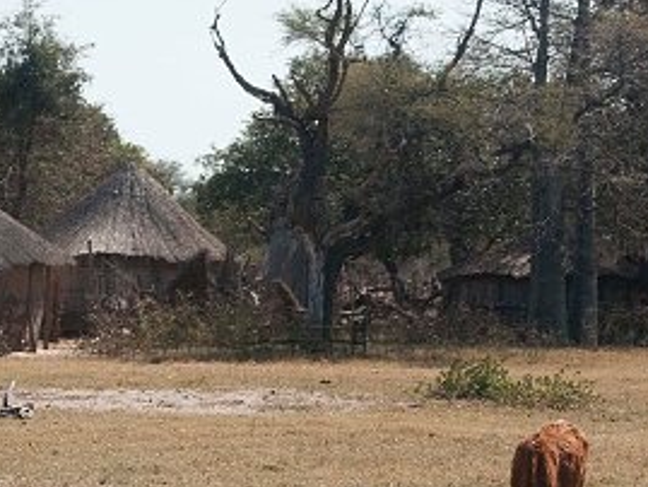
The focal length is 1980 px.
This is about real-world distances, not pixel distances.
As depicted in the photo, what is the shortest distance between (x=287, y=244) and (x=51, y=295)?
32.9 feet

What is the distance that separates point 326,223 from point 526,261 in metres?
6.68

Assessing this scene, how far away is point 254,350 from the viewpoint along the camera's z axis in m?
42.9

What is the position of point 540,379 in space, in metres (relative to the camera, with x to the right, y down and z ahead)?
(3.49, 2.19, 31.81)

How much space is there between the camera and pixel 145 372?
36.9 m

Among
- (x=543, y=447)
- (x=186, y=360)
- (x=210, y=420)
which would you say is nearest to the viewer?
(x=543, y=447)

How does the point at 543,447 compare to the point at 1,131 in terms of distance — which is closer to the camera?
the point at 543,447

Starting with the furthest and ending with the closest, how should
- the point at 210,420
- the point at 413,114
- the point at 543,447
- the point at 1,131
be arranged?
the point at 1,131
the point at 413,114
the point at 210,420
the point at 543,447

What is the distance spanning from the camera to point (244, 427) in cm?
2599

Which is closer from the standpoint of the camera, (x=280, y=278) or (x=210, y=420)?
(x=210, y=420)

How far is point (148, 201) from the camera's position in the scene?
5490cm

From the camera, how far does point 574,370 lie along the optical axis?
39345 millimetres

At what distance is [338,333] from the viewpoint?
4627cm

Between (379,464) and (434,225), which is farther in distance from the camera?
(434,225)

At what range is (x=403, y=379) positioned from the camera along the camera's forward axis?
35278 mm

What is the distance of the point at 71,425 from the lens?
1018 inches

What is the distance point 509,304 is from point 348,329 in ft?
27.6

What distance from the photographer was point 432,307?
2171 inches

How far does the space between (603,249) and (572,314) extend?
8.67ft

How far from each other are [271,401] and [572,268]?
69.4 ft

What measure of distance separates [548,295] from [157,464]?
96.3 ft

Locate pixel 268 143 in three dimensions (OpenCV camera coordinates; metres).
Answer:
(-1.85, -3.32, 66.16)

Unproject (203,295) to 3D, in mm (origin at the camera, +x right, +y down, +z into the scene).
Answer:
(-3281, 1410, 53803)
